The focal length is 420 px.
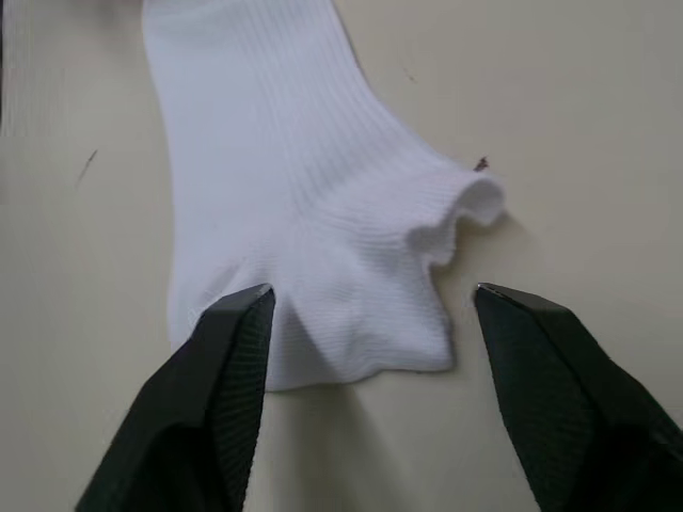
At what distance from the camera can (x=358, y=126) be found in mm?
147

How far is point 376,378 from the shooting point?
109 mm

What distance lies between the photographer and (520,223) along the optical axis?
0.379ft

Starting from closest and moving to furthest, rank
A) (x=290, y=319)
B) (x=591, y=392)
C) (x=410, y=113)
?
1. (x=591, y=392)
2. (x=290, y=319)
3. (x=410, y=113)

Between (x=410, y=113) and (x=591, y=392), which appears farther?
(x=410, y=113)

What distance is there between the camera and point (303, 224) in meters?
0.127

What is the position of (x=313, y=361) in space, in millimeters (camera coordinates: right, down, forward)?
(-7, 29, 111)

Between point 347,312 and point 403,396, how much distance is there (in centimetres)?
2.6

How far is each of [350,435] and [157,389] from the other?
0.195ft

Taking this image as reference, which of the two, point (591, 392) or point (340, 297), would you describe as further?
point (340, 297)

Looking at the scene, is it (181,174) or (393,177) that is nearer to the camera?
(393,177)

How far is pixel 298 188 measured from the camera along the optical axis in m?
0.131

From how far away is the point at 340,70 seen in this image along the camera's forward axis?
165 mm

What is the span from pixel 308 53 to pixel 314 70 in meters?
0.011

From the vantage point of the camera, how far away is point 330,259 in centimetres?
11.3

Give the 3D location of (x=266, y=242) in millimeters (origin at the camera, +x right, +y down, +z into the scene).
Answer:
(-23, -3, 128)

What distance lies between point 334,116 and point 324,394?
97mm

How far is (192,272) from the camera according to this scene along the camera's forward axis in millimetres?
132

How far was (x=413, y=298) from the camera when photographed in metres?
0.103

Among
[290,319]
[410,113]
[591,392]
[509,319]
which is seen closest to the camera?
[591,392]

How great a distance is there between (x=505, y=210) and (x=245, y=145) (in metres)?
0.096

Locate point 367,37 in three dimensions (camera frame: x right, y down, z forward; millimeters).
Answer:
(12, -90, 172)

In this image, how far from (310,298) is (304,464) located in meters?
0.043
